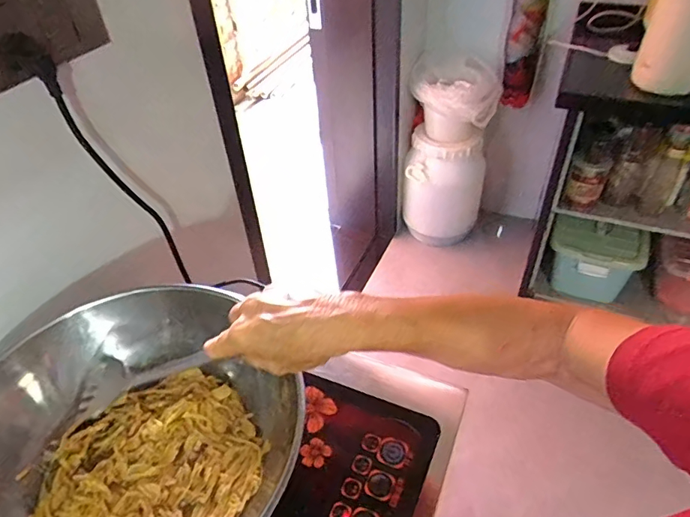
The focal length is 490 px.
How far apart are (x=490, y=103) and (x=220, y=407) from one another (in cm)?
143.7

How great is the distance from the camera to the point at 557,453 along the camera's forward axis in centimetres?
122.3

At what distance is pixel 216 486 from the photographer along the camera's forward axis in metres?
0.448

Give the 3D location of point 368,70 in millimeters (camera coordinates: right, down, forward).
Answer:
(69, -552, 1435)

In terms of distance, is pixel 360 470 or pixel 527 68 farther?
pixel 527 68

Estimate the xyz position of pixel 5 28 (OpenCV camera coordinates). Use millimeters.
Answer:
(-319, -216, 459)

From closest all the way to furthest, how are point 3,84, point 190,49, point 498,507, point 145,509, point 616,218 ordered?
point 145,509 → point 3,84 → point 190,49 → point 498,507 → point 616,218

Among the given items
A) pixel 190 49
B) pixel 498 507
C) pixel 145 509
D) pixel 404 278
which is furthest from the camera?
pixel 404 278

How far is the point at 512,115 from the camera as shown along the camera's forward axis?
172.5 cm

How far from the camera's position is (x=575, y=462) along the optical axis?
1.203 meters

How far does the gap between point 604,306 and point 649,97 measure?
2.407ft

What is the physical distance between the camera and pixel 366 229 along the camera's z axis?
6.128 feet

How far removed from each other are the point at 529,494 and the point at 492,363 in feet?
3.463

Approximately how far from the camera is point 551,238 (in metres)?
1.508

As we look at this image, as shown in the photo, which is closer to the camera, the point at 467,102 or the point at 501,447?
the point at 501,447

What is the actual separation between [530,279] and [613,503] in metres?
0.690

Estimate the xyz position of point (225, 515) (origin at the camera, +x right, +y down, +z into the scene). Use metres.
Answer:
(-0.105, 0.226, 0.430)

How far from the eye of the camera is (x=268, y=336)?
362mm

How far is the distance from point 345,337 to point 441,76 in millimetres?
1558

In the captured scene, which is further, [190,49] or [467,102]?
[467,102]

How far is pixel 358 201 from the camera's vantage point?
5.861 ft

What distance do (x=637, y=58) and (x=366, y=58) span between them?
699 millimetres

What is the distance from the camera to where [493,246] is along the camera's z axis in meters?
2.048
